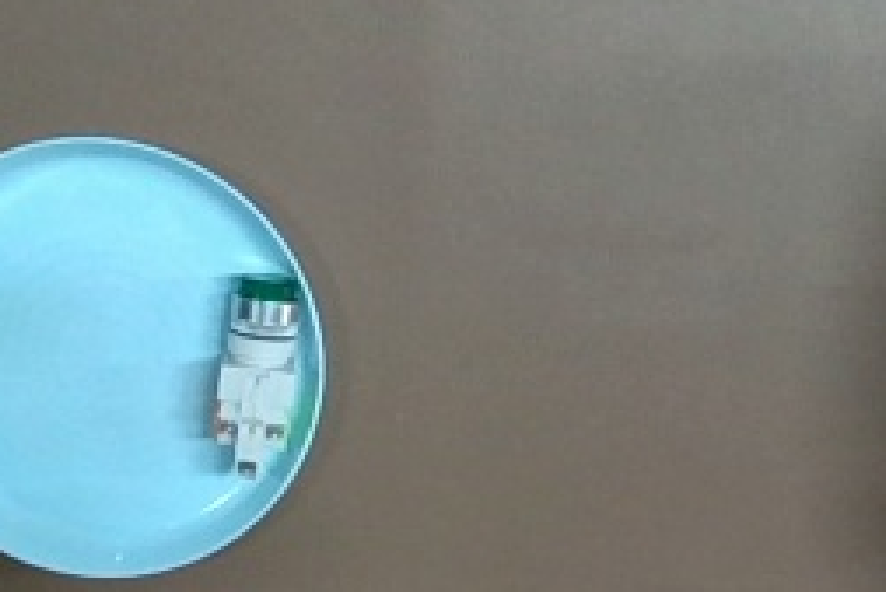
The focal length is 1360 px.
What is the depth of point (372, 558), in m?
0.603
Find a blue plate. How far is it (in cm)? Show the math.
Position in the image: (54, 296)
Opposite edges: (98, 138), (98, 576)
Size in the image = 576 - 138 = 438 px
Actual size ≈ 18.3 cm
Depth = focal length × actual size / size in the image = 1360 × 18.3 / 438 = 56.8 cm
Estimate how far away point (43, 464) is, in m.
0.580
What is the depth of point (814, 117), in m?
0.552
